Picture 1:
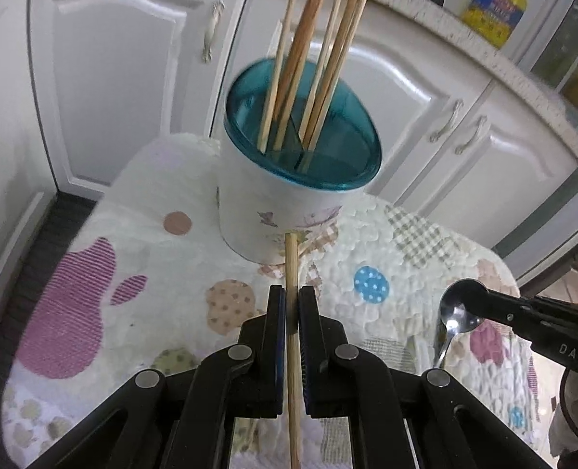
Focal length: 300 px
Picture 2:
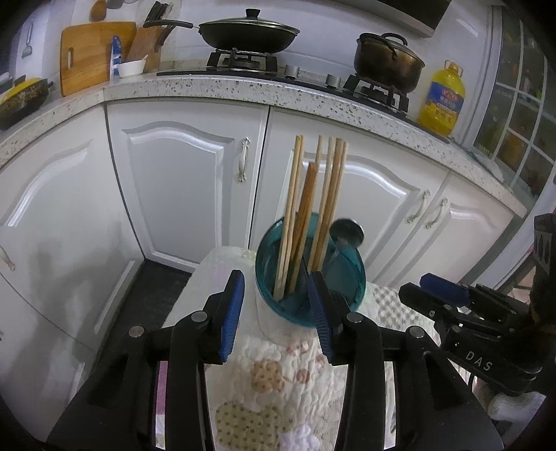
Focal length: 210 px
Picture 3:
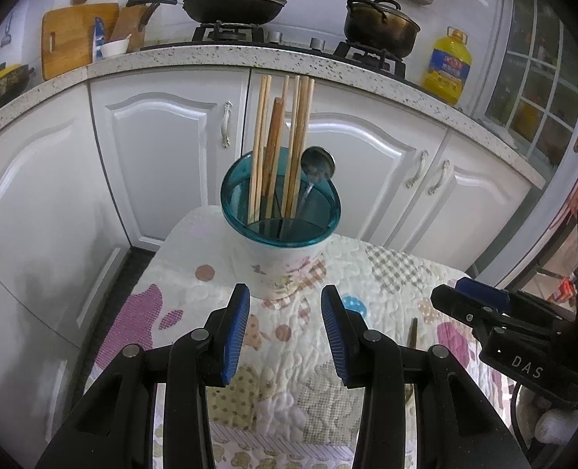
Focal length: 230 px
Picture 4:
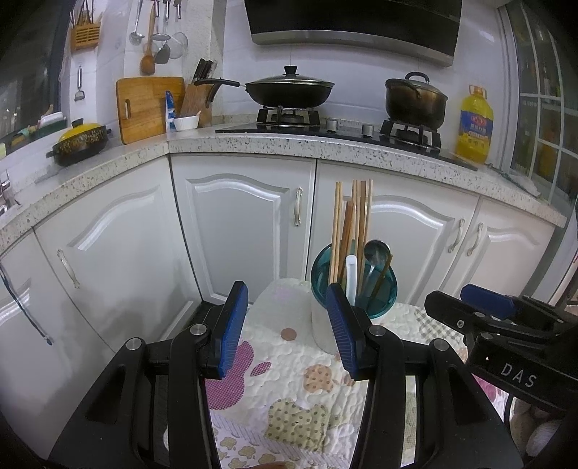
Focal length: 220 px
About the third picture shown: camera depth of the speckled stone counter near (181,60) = 324 millimetres
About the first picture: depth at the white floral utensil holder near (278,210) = 191 millimetres
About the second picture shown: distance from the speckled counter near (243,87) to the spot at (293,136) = 140 millimetres
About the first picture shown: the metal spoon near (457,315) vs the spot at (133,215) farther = The spot at (133,215)
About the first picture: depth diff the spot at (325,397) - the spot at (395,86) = -366 millimetres
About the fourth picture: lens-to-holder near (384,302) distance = 263 millimetres
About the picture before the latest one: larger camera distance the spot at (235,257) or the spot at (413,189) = The spot at (413,189)
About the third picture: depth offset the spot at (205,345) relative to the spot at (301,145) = -178 millimetres
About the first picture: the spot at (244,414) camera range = 68 millimetres
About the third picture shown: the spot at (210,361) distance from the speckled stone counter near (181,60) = 494 millimetres
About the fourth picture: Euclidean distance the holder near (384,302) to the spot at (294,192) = 363 millimetres
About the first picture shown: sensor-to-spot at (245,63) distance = 423 millimetres
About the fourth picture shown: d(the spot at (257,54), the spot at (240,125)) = 469 millimetres
